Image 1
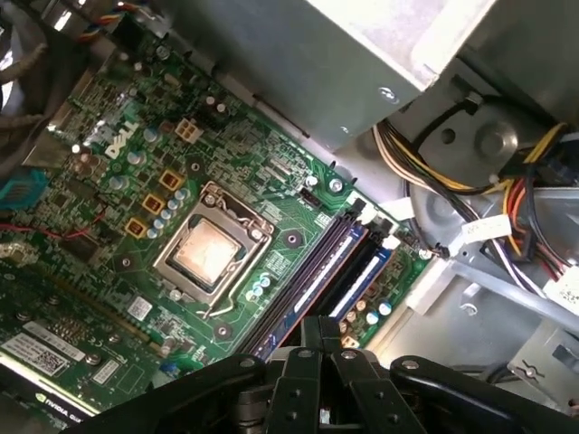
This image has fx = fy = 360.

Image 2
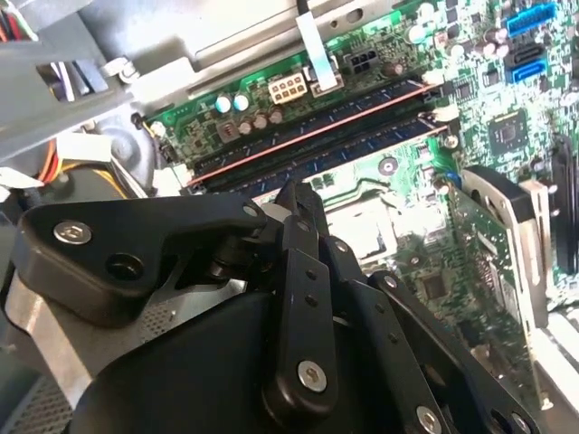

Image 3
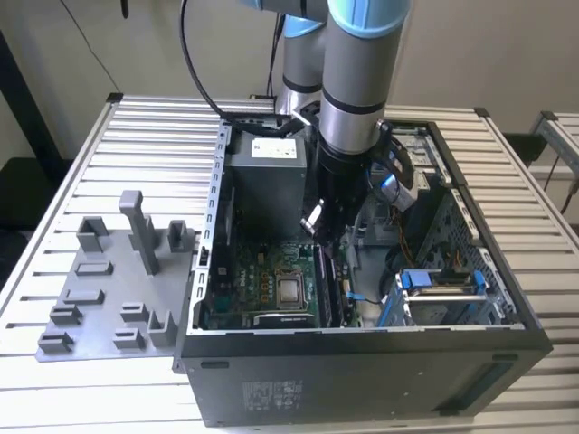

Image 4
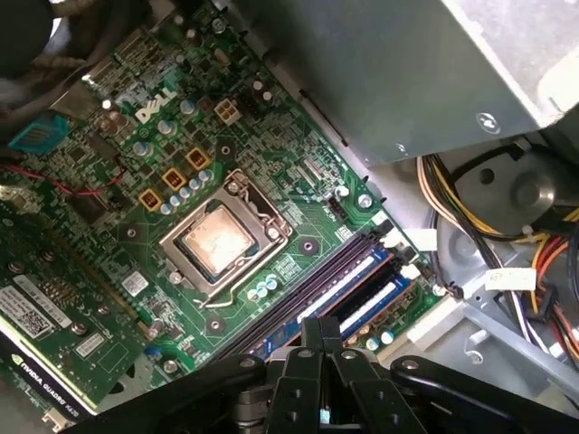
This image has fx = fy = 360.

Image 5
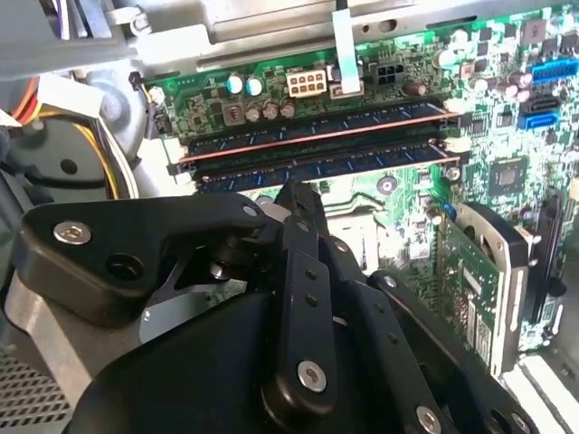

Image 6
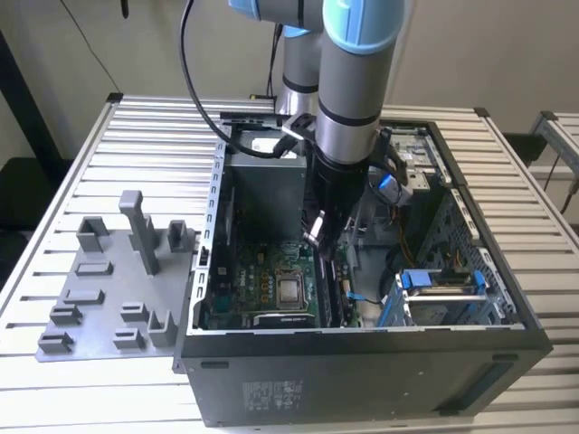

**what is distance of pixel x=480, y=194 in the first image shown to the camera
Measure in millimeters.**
about 217 mm

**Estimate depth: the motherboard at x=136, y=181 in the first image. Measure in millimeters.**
about 220 mm

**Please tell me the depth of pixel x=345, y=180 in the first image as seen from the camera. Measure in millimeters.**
about 223 mm

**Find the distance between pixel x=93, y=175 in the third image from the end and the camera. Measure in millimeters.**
about 209 mm

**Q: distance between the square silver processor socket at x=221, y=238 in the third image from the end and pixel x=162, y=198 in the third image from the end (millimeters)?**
about 42 mm

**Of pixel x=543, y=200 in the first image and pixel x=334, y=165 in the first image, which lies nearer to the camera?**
pixel x=543, y=200 in the first image

